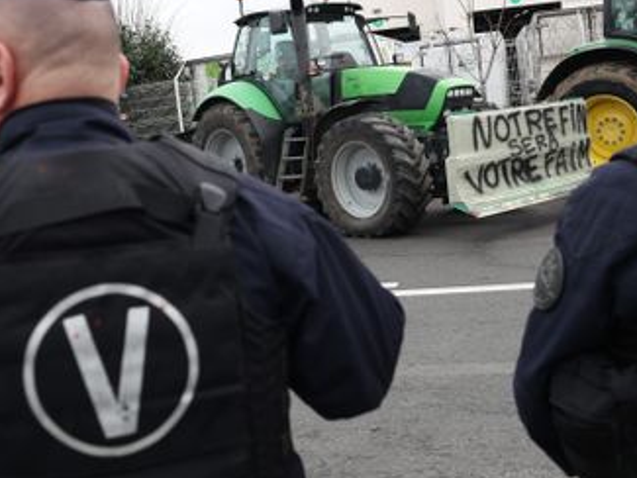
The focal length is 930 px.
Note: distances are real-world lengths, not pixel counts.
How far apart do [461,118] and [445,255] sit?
1361 millimetres

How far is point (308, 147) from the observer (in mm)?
9900

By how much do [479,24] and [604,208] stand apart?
117 feet

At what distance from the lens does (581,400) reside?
1.69 meters

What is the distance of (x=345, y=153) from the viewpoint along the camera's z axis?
9.31 m

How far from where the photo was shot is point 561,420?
173 cm

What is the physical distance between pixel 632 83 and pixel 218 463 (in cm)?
959

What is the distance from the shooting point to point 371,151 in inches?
361

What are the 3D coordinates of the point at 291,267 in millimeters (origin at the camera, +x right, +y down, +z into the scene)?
(-47, 48, 1579)

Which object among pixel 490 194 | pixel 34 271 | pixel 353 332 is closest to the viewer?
pixel 34 271

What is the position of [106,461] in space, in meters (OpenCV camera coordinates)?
(-0.33, 0.34, 1.43)

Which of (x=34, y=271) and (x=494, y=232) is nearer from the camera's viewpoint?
(x=34, y=271)

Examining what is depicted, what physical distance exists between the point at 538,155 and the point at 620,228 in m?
7.94

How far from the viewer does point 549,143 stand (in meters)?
9.48

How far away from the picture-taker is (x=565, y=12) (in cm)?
1576

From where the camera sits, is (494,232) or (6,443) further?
(494,232)

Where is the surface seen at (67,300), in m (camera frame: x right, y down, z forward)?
(-0.38, 0.09, 1.41)

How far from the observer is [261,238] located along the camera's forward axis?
159cm

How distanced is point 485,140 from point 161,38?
57.7ft

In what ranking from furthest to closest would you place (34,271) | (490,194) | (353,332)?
(490,194) > (353,332) > (34,271)

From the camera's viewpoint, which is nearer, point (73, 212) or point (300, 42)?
point (73, 212)

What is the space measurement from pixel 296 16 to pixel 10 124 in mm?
8380

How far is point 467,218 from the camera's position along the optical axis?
1054 centimetres
